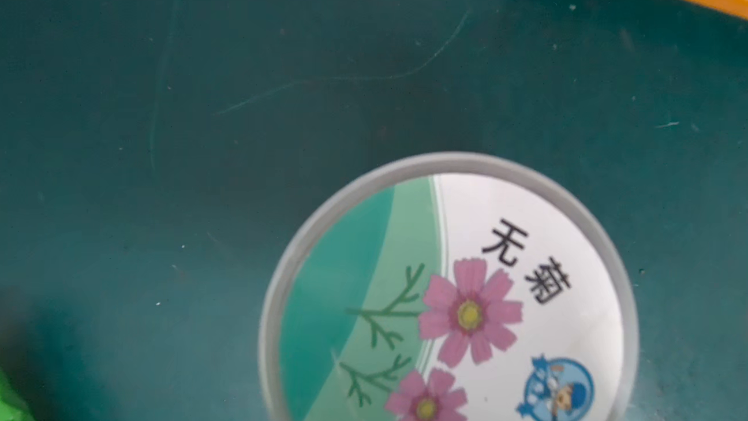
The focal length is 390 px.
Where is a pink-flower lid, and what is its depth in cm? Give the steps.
Pixel: (449, 342)
Endpoints: (259, 346), (638, 346)
Apparent size = 638 − 259 = 379 px
Physical size ≈ 8.1 cm
Depth = focal length × physical size ÷ apparent size = 390 × 8.1 ÷ 379 = 8.3 cm
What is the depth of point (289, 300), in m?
0.08
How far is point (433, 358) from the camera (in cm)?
8.3
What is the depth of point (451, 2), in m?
0.15
